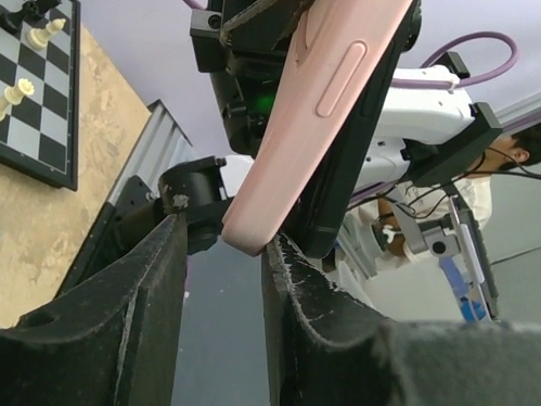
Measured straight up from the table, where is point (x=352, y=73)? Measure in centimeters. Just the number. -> 34.0
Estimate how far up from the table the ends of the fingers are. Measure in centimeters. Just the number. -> 28.1
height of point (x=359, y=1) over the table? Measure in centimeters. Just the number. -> 34.8
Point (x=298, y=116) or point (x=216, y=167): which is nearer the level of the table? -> point (x=216, y=167)
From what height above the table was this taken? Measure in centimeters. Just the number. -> 34.6
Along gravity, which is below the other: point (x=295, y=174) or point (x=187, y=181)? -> point (x=187, y=181)
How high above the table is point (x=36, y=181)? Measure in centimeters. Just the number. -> 0.0
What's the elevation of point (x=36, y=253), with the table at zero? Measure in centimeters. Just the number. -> 0.0
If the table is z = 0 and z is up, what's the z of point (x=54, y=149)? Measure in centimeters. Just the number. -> 1.9
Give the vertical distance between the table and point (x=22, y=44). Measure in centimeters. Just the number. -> 2.3
